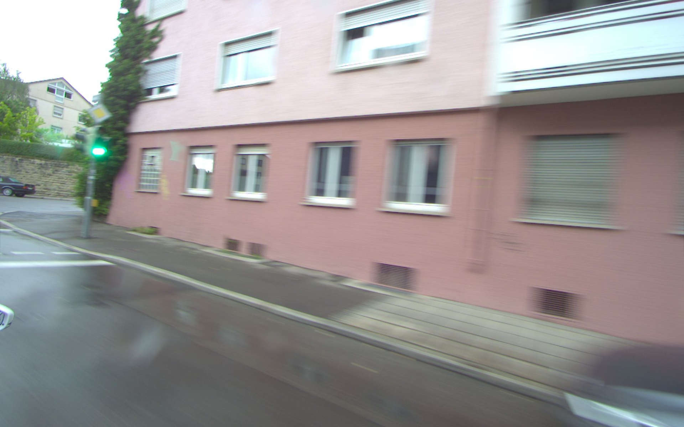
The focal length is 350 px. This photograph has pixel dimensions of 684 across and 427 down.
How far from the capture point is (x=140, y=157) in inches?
503

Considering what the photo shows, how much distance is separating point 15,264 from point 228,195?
4889 mm

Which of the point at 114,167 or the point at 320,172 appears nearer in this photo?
the point at 320,172

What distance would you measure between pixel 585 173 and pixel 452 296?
3.12 meters

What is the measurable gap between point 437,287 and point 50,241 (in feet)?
33.8

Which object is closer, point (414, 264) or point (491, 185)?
point (491, 185)

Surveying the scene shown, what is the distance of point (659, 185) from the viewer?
5.50 m

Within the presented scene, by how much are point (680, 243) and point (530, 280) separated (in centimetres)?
214

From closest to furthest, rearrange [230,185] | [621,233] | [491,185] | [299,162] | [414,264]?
[621,233] < [491,185] < [414,264] < [299,162] < [230,185]

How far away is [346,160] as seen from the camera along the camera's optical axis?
1165 cm

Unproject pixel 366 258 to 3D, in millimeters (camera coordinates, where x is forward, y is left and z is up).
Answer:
(7957, -524, -780)

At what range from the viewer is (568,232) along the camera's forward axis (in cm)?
606

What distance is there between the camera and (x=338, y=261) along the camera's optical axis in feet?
27.4

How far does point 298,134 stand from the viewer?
30.0 ft

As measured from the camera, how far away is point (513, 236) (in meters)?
6.50

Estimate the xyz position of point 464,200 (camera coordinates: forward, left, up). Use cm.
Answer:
(697, -241, 44)

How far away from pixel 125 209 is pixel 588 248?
14.2 m

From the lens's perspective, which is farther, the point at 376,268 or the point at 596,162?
the point at 376,268

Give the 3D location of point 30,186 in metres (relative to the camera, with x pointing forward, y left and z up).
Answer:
(28.56, 25.46, 2.89)

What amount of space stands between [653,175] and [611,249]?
127cm

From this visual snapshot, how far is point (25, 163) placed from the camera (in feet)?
93.7

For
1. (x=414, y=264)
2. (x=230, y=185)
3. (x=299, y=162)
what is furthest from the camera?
(x=230, y=185)

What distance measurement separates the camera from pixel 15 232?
1052cm
